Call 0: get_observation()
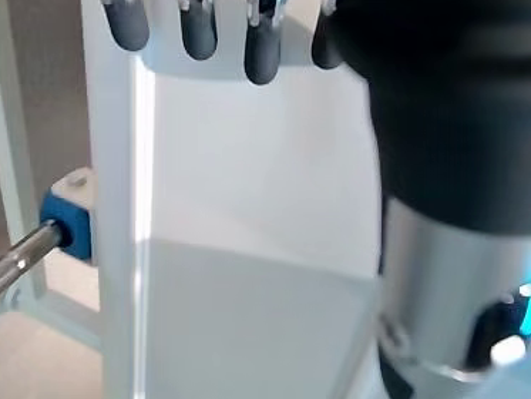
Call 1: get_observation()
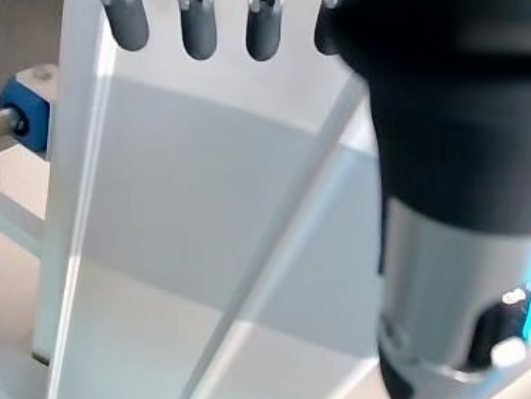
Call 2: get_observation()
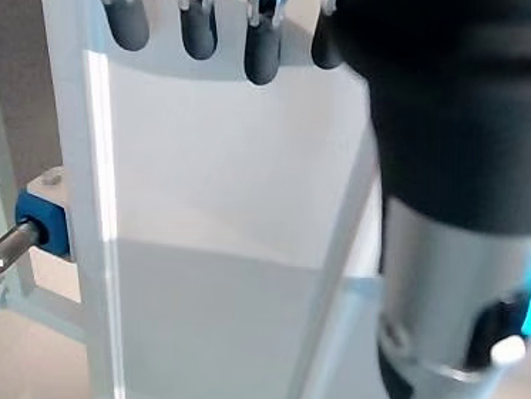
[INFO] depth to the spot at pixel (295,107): 16.8 centimeters
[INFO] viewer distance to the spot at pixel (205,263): 22.1 centimeters
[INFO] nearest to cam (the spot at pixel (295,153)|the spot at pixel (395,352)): the spot at pixel (395,352)
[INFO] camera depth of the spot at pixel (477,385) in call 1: 8.3 centimeters
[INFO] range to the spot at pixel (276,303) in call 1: 24.5 centimeters
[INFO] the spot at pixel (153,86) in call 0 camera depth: 18.6 centimeters
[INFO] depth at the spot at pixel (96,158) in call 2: 20.6 centimeters
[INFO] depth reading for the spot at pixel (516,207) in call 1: 6.0 centimeters
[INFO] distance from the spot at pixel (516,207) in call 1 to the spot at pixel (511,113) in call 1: 1.4 centimeters
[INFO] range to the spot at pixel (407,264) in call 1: 7.4 centimeters
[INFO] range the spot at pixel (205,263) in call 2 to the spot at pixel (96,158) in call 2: 7.3 centimeters
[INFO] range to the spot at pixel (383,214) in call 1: 7.6 centimeters
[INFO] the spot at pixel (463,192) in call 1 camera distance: 6.1 centimeters
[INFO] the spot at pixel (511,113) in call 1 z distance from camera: 5.3 centimeters
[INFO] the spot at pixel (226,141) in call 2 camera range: 18.5 centimeters
